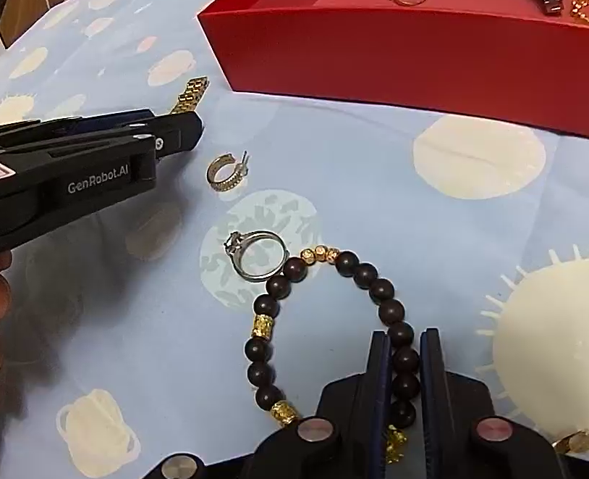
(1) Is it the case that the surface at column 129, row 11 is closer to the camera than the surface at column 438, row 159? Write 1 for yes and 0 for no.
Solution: 0
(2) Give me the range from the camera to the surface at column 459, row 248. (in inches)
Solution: 5.4 inches
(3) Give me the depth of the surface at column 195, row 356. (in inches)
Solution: 5.8 inches
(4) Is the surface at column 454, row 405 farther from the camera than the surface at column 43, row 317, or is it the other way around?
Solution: the surface at column 43, row 317
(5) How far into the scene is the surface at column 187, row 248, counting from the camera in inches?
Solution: 7.0 inches
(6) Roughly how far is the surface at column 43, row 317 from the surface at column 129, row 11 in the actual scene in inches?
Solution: 13.3 inches
